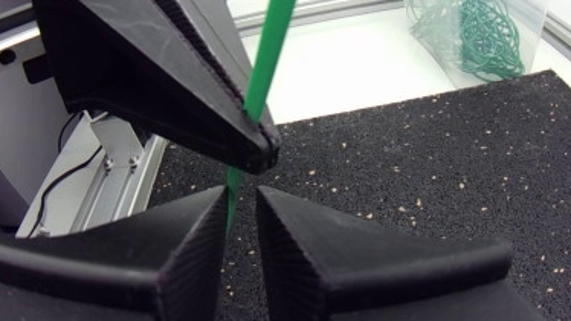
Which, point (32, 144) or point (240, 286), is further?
point (32, 144)

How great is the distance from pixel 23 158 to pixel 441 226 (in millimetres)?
1586

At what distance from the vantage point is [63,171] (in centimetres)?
47.5

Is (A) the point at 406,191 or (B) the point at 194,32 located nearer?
(B) the point at 194,32

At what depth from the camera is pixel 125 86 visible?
0.10 metres

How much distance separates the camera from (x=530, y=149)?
325 mm

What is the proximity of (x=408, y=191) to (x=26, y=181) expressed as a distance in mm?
1542

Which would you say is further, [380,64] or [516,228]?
[380,64]

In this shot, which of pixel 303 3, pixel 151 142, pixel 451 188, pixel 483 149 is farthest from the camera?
pixel 303 3

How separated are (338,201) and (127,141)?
262 millimetres

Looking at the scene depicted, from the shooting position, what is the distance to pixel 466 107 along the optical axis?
0.40 m

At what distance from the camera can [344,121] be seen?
429 mm

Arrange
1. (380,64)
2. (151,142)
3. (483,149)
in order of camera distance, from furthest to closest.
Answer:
(380,64)
(151,142)
(483,149)

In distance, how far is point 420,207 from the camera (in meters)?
0.32

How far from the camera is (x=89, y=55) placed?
0.306 ft

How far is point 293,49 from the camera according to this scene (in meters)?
0.62

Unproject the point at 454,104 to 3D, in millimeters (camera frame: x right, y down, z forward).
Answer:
(220, -64, 408)

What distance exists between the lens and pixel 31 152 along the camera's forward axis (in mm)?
1265

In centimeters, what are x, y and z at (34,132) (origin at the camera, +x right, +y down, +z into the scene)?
(-114.1, -8.6, 128.8)

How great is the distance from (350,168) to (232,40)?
0.30 metres

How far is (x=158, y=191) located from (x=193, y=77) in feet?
1.17

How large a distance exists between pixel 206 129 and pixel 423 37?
545mm

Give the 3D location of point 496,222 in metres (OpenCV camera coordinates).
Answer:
(0.198, 0.065, 0.280)
